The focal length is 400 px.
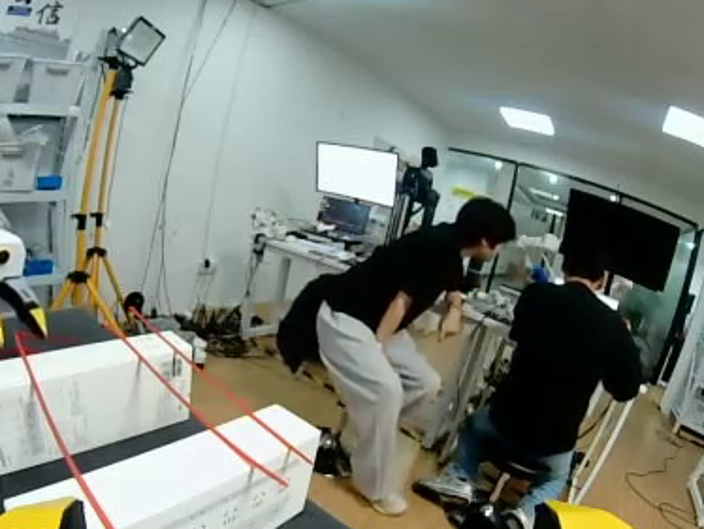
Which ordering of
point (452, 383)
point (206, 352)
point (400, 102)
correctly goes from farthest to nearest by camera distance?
point (400, 102), point (206, 352), point (452, 383)

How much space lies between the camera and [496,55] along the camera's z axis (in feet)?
9.492

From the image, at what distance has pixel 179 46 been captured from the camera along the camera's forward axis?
7.580ft

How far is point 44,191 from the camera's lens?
154.4 cm

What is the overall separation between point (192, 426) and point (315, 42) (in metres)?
3.710

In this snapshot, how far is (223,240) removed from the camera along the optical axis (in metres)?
3.069

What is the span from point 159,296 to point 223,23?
2.161m

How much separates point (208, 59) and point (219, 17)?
1.221ft

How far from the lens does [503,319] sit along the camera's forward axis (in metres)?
1.683

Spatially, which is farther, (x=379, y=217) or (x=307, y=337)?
(x=379, y=217)

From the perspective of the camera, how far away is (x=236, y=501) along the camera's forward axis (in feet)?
0.868

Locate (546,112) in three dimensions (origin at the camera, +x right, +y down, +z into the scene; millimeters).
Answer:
(2099, -1715, 3706)

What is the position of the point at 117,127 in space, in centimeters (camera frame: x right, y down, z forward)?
(-141.4, -93.1, 207.8)

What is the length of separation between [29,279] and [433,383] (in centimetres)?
190.7

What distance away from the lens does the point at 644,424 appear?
2.805 m

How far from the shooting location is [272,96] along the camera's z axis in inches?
123.04

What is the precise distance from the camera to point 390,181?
8.012 feet

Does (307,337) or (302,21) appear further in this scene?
(302,21)

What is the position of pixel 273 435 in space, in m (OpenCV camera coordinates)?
(-0.068, 0.149, 0.320)

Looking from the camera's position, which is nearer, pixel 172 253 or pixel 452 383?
pixel 452 383

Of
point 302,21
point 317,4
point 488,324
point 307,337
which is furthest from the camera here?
point 302,21

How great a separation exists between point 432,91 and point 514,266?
8.286 feet

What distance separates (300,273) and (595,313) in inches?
114.37
